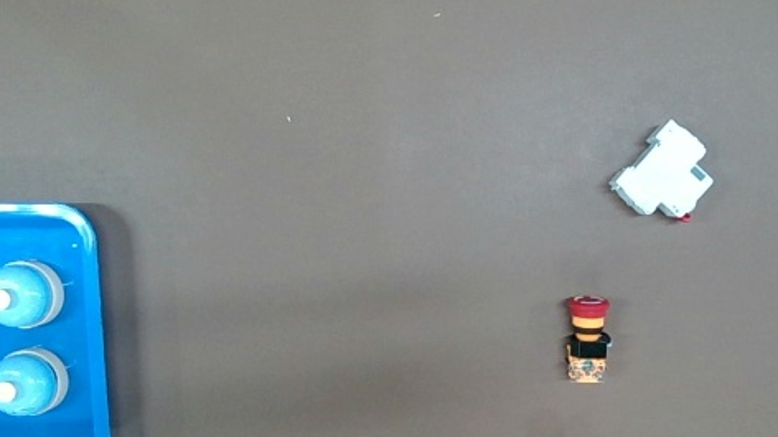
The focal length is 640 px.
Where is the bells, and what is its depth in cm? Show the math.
Pixel: (22, 296)
Endpoints: (22, 261), (22, 328)
Apparent size = 328 − 261 = 67 px
Real size ≈ 6.3 cm
Depth = focal length × real size ÷ apparent size = 640 × 6.3 ÷ 67 = 60.2 cm
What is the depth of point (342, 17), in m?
0.583
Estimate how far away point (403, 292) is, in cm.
61.0
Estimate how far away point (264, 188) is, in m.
0.601
